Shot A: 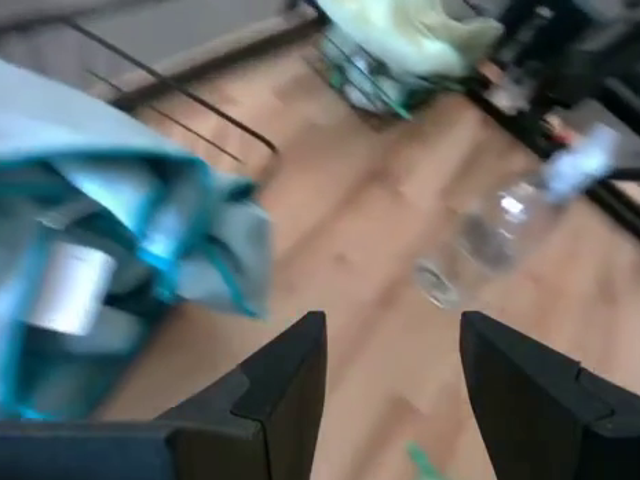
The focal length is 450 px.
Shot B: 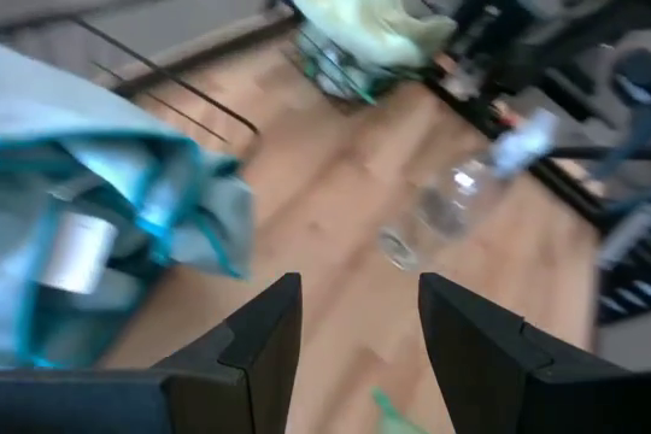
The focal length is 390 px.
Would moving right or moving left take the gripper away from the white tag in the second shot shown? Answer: right
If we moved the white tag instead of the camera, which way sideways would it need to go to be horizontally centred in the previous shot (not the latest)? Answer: right
